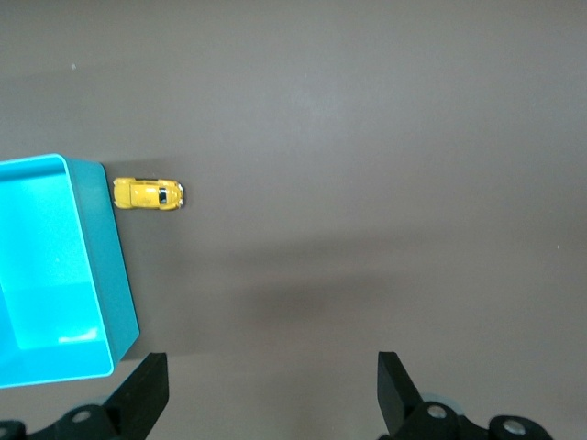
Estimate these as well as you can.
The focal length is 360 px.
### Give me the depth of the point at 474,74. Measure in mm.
522mm.

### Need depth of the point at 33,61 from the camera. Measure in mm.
542mm.

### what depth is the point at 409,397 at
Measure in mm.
114mm.

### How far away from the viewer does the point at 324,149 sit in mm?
549mm.

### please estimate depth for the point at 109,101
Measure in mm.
548mm.

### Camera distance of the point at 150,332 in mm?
615mm.

